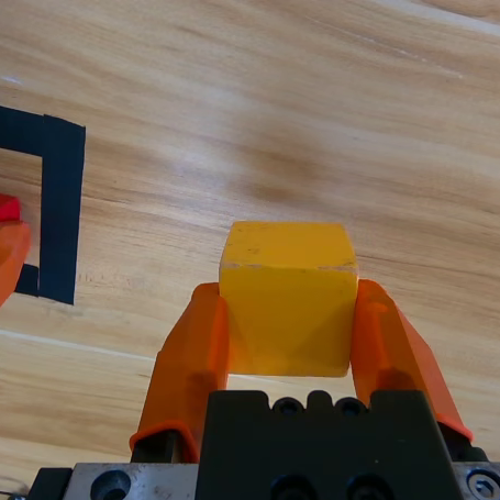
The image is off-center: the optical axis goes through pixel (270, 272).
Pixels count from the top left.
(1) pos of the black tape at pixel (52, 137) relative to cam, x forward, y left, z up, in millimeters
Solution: 207, 106, 66
